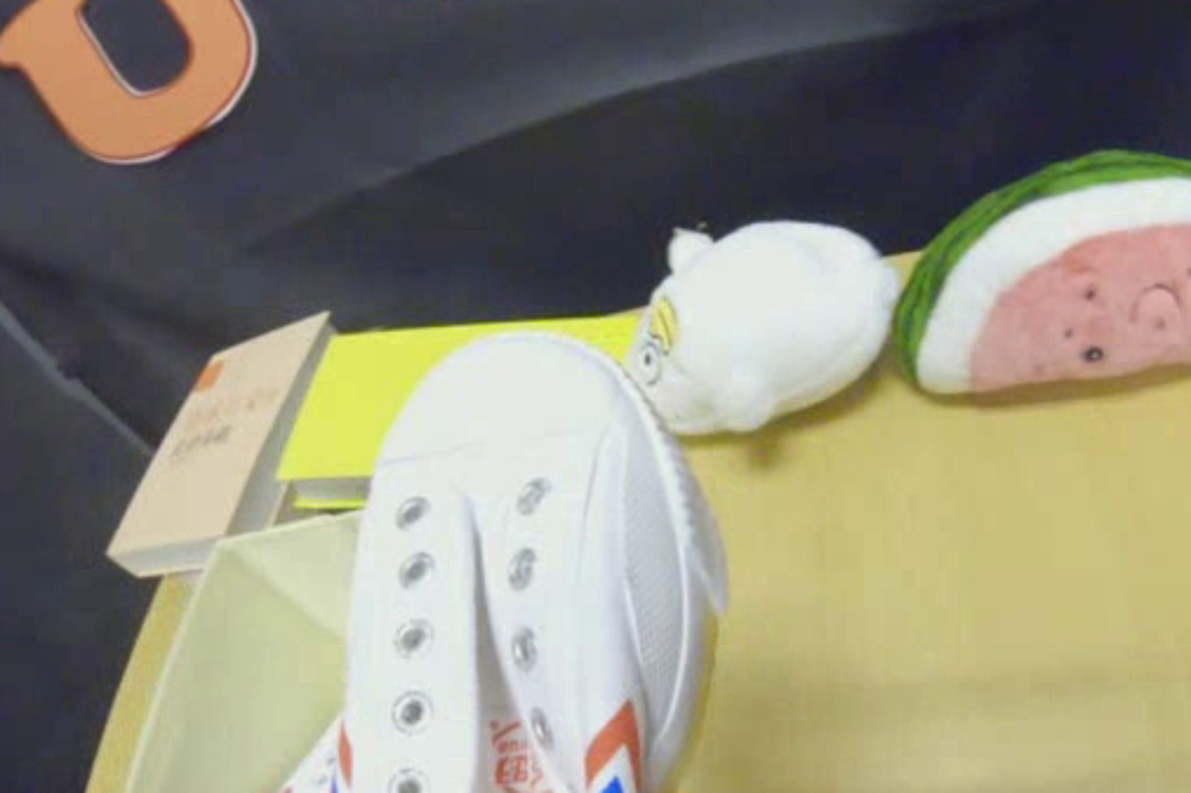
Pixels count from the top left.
(1) Is the breadth of the white plush seen at (x=761, y=330) smaller than 9 cm? Reply YES or NO.
Solution: NO.
(2) Checking: how far is the white plush seen at (x=761, y=330) from my camera right now?
Solution: 45.2 cm.
